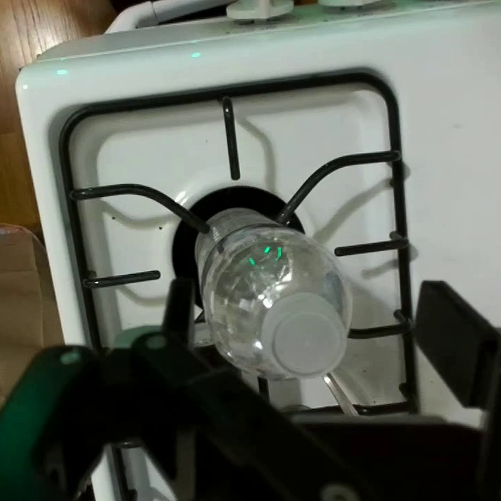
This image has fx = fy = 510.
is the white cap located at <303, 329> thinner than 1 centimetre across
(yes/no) no
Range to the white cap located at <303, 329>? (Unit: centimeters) 17.5 centimetres
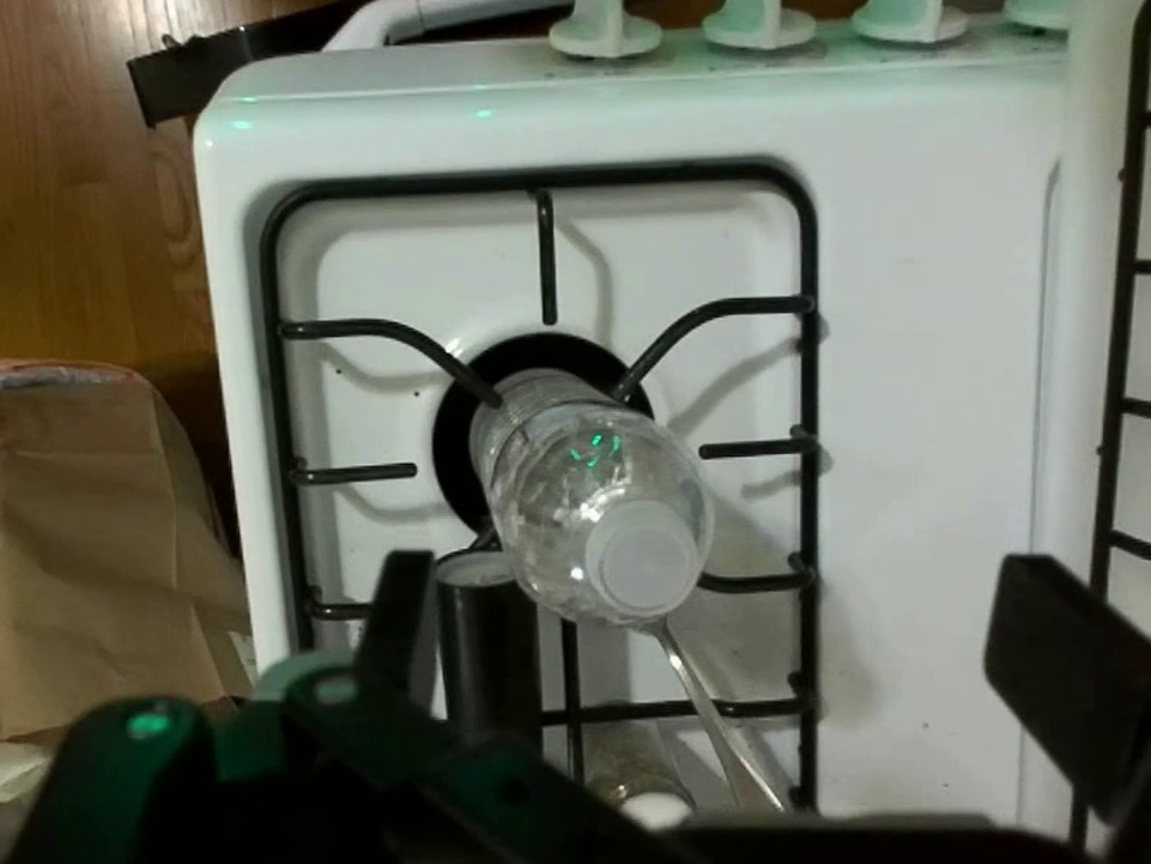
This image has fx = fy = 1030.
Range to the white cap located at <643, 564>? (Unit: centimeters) 26.2 centimetres
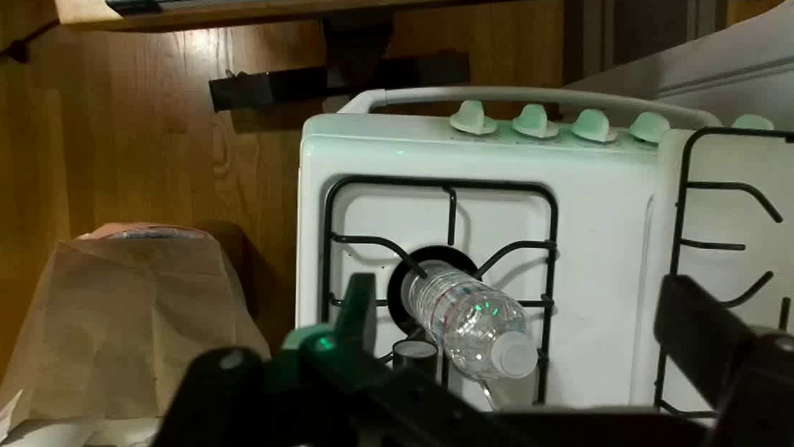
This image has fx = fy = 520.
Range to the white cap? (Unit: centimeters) 33.1 centimetres
